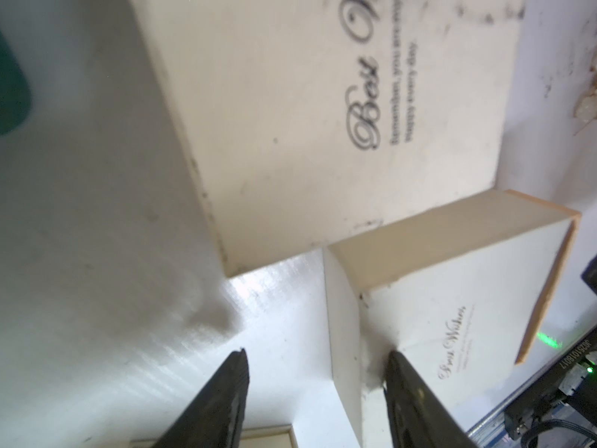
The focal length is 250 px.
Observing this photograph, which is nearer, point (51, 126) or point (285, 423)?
point (51, 126)

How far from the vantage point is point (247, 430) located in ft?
0.429

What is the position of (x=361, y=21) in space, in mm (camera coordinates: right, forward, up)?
(11, 44, 34)

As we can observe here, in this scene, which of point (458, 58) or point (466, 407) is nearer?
point (458, 58)

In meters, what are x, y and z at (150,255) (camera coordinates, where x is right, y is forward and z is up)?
(-0.047, 0.083, -0.009)

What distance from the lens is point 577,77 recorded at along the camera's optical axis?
0.112 meters

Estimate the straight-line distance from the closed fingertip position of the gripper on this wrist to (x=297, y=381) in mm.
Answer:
43

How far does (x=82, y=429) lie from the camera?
100mm

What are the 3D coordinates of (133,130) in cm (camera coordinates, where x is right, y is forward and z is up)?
(-4.4, 7.0, 2.3)

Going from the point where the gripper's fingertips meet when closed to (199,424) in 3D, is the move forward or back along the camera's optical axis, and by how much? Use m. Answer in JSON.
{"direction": "back", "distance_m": 0.031}

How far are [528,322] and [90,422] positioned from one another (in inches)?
7.50

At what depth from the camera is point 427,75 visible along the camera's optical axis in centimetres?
5.1

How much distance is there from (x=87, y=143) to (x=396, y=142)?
3.03 inches

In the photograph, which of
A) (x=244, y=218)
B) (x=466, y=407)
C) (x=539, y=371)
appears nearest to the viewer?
(x=244, y=218)

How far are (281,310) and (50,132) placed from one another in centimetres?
8.8

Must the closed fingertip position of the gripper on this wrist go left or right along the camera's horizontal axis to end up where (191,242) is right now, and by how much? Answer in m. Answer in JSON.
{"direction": "left", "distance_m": 0.042}

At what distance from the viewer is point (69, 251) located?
76 mm

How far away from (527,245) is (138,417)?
0.167 m

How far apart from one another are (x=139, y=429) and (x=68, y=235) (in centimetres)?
8.4

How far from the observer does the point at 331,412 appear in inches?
5.93

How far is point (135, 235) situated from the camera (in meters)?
0.080

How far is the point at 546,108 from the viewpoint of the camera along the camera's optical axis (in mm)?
113

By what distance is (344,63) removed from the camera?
1.80 inches

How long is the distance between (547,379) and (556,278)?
0.812 feet

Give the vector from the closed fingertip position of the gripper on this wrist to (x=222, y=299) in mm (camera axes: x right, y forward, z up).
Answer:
(-35, 2, 23)

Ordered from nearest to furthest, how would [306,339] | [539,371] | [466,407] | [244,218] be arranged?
[244,218] → [306,339] → [466,407] → [539,371]

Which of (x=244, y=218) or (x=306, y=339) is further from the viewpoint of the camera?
(x=306, y=339)
